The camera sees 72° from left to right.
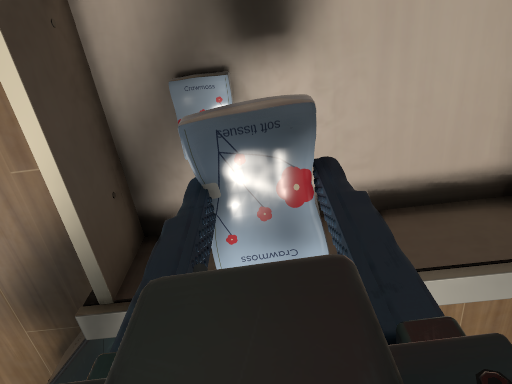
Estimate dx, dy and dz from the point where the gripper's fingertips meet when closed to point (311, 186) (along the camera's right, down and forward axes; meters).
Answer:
(0.020, 0.002, -0.016)

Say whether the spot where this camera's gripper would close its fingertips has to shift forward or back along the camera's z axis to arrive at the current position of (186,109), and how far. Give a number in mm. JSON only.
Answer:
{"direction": "forward", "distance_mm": 168}

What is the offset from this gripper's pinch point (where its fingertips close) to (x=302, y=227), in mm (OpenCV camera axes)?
(17, 21, -8)

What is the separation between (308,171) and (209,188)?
0.043 m

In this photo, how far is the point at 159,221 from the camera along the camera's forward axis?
0.418 m

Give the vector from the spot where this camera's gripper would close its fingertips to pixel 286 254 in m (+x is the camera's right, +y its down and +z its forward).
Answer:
(0.011, 0.035, 0.001)

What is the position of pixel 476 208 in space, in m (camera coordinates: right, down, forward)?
(0.247, 0.018, 0.392)

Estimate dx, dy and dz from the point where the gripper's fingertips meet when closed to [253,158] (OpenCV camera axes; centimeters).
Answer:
(-0.5, -0.9, -2.3)

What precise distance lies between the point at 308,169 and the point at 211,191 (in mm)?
43

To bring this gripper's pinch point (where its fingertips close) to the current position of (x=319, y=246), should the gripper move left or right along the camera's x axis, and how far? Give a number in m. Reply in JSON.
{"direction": "right", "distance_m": 0.026}

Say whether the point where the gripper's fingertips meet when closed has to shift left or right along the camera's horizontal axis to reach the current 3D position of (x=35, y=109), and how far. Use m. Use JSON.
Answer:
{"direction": "left", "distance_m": 0.162}

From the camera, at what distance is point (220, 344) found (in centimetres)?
3.9

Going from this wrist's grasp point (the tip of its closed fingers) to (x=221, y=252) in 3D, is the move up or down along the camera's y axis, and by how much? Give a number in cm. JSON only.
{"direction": "down", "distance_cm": 3.4}

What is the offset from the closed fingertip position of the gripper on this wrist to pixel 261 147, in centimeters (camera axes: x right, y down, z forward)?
(-0.2, -1.4, -2.5)

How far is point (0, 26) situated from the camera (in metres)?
0.226

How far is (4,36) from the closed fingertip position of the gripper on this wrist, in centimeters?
20.3

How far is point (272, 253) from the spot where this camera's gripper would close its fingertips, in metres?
0.035

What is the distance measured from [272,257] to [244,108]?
73 mm

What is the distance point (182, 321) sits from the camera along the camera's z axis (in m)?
0.043

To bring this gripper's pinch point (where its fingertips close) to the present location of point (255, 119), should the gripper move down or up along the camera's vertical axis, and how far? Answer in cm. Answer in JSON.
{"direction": "up", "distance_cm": 2.4}
